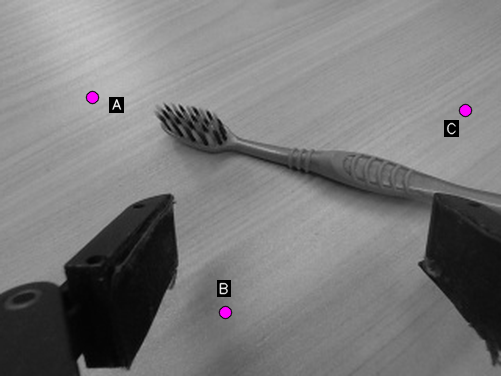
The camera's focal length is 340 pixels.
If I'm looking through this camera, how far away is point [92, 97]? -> ~16.9 centimeters
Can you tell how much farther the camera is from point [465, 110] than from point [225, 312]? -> ~2.9 centimeters
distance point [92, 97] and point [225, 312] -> ~12.1 centimeters
